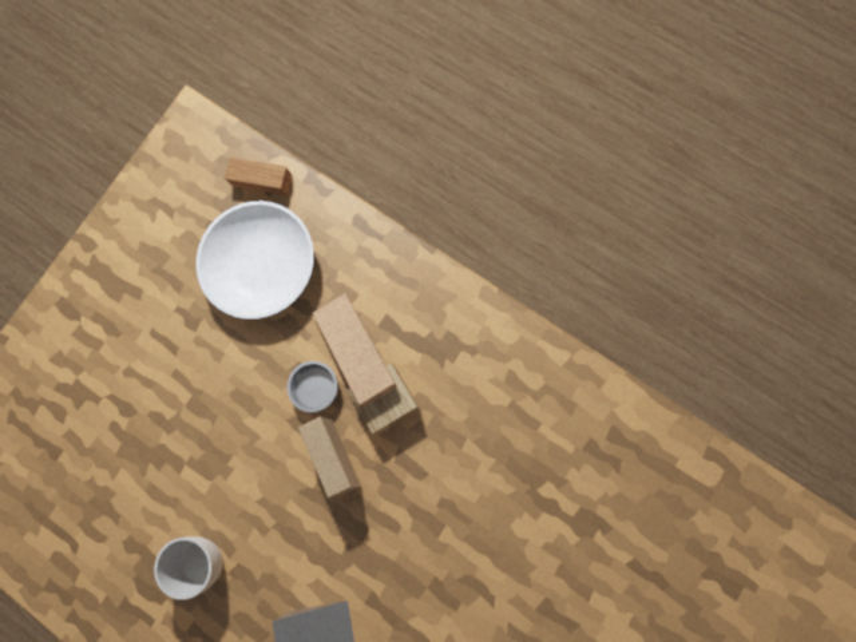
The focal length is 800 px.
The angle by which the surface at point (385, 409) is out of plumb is 90°.
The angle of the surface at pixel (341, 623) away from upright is 50°.
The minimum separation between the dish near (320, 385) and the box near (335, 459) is 1.2cm.
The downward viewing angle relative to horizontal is 78°.
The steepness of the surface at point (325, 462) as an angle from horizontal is 0°.
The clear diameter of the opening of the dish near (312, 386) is 4.8cm.
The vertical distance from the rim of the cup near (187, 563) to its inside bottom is 4.7cm.
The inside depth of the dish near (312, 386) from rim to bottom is 1.4cm.
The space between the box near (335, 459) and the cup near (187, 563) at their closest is 13.3cm.
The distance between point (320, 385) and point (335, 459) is 9.7cm.
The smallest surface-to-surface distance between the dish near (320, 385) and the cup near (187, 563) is 16.3cm.
